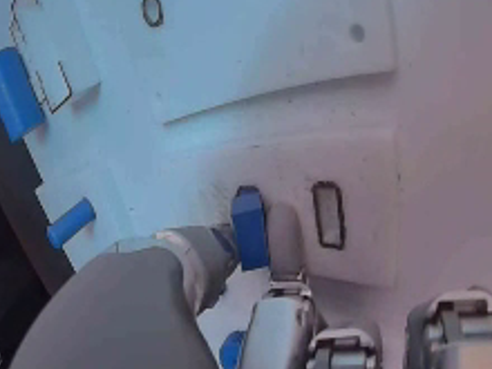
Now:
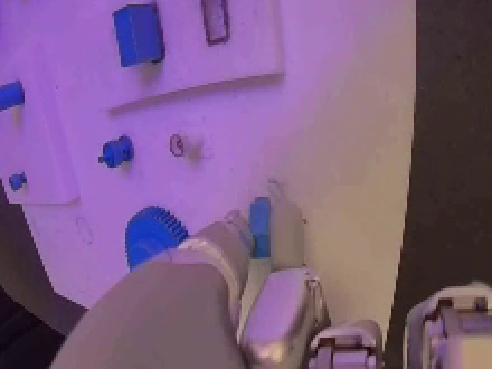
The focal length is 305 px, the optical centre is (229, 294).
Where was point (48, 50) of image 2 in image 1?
[116, 173]
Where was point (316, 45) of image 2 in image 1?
[430, 266]
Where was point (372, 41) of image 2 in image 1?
[483, 273]
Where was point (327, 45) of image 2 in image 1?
[441, 268]
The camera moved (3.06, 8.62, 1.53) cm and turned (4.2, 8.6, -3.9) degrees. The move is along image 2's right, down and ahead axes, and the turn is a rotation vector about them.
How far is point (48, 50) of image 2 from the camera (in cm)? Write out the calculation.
Match in image 1: (116, 173)
Lens distortion: too large to triangulate
Depth by eye: about 17.6 cm
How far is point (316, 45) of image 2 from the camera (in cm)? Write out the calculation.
Match in image 1: (430, 266)
Lens distortion: too large to triangulate
Depth by eye: about 10.6 cm
